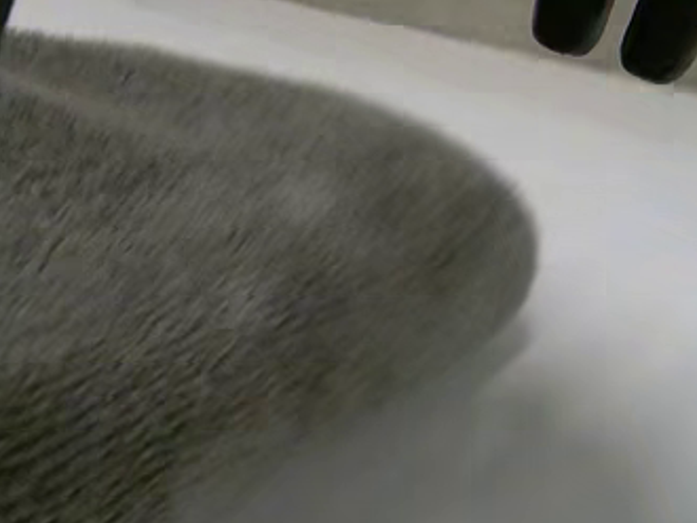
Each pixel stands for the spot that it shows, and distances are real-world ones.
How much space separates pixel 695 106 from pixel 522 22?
0.542 feet

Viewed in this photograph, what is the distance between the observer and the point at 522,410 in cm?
25.3

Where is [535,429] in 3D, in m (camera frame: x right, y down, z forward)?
(0.055, 0.049, 0.247)

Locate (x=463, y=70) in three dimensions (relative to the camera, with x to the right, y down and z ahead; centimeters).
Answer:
(8.6, -14.2, 62.1)

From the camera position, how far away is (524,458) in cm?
23.3

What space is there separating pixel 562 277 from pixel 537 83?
306 mm

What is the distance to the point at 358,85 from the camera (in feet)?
1.830

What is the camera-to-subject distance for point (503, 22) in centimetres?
69.5

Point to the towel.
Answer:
(83, 346)

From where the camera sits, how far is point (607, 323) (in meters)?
0.309

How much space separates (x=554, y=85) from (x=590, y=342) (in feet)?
1.151

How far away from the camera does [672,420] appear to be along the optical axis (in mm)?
263

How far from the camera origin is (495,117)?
0.521 m

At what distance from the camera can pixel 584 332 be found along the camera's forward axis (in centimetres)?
30.2
